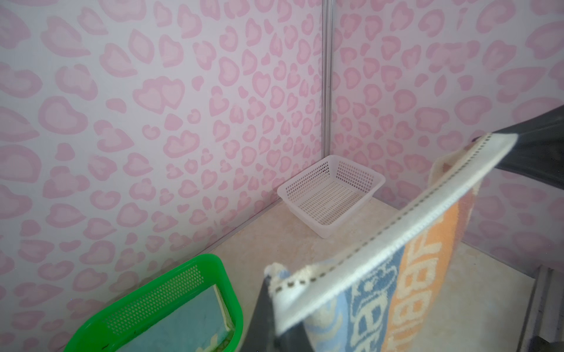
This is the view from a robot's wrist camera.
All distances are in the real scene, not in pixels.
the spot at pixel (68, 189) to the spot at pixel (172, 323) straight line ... 38.7 cm
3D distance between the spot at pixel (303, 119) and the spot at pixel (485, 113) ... 53.5 cm
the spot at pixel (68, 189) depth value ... 44.9 cm
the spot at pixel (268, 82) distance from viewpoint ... 66.5 cm
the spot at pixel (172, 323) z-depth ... 50.0 cm
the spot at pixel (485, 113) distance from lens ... 50.7 cm
